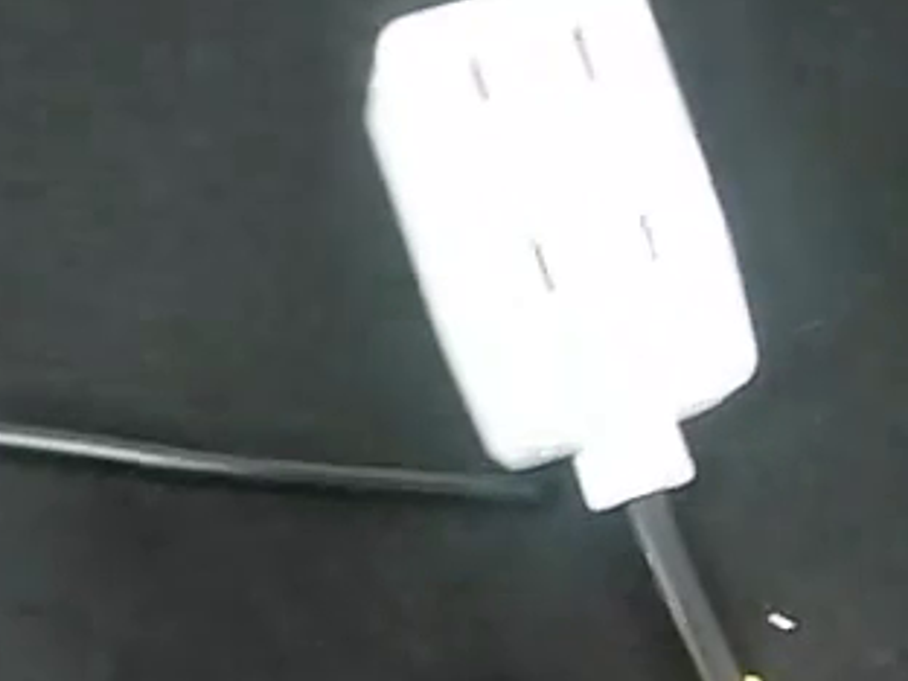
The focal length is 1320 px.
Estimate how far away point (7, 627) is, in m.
0.148
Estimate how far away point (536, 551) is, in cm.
15.0
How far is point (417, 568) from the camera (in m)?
0.149
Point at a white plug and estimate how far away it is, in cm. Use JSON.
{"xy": [542, 167], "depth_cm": 13.5}
